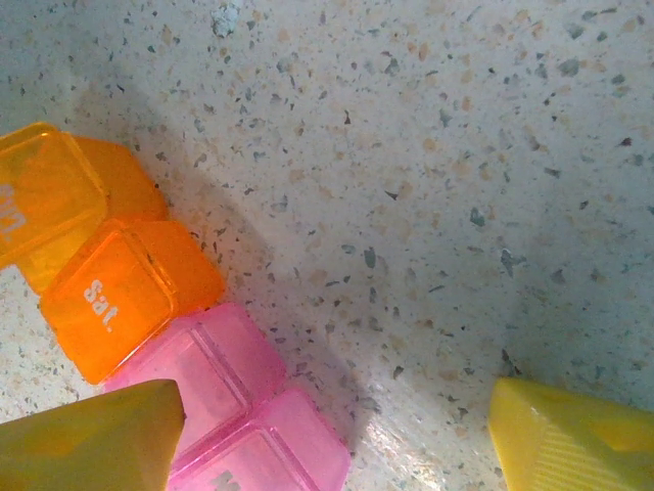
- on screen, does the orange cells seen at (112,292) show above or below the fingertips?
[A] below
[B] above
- [B] above
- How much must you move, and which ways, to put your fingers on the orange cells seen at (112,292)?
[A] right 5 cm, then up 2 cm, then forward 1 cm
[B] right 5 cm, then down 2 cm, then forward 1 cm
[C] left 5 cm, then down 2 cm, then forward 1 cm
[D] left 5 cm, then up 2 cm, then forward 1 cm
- [D] left 5 cm, then up 2 cm, then forward 1 cm
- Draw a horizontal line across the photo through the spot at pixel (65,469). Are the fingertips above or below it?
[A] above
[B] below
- [A] above
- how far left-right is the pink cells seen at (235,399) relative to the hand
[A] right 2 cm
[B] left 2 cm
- [B] left 2 cm
